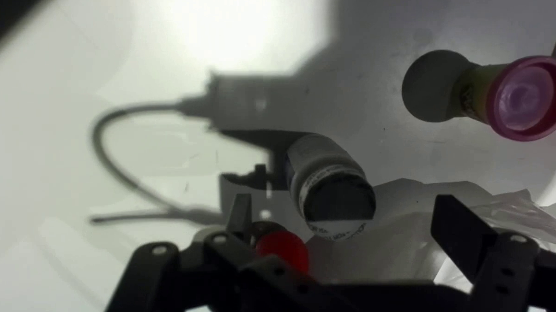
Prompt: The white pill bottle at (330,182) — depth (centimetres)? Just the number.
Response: 17.9

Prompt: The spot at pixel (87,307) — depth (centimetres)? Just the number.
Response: 28.9

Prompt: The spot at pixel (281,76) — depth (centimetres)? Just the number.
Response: 24.5

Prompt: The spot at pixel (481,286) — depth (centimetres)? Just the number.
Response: 8.5

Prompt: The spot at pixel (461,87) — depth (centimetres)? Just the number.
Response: 24.2

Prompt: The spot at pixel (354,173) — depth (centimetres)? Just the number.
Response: 18.4

